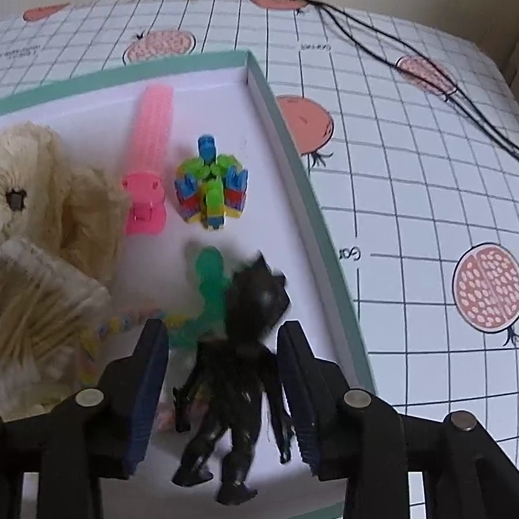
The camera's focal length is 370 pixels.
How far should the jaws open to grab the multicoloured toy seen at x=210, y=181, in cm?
Something like 4.0 cm.

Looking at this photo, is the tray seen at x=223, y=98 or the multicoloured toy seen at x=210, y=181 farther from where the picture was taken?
The tray is further away.

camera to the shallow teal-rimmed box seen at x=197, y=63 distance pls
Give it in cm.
Its depth is about 25.0 cm.

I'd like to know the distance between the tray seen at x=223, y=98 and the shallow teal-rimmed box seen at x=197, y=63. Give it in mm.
Around 33 mm.

